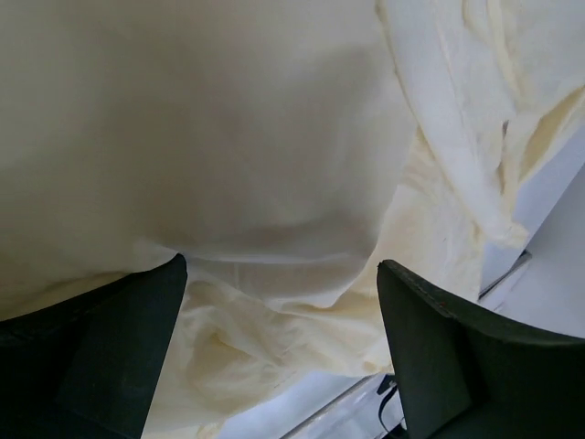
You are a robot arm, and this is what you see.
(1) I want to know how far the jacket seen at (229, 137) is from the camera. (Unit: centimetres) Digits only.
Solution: 12
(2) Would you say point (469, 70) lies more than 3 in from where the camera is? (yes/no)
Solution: Yes.
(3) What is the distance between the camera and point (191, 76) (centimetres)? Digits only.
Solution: 11
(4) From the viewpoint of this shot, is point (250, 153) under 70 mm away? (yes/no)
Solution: No.
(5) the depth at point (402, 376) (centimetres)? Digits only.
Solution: 11
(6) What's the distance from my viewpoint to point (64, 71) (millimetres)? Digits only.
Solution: 89
